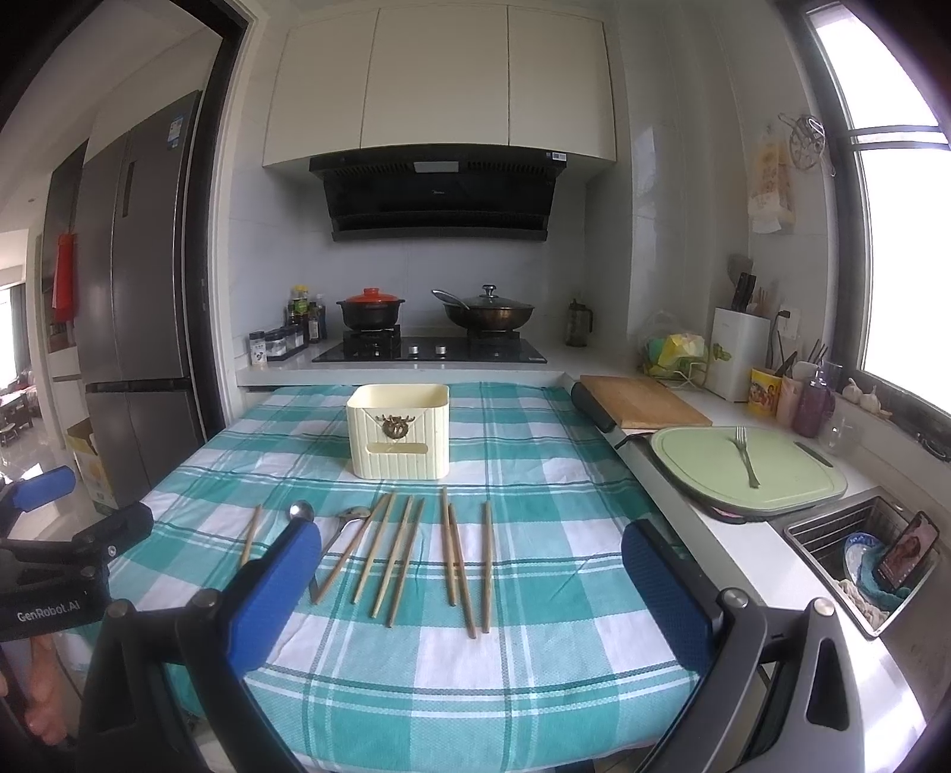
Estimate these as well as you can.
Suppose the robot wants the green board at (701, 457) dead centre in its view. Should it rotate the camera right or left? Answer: right
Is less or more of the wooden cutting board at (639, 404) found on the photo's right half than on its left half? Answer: more
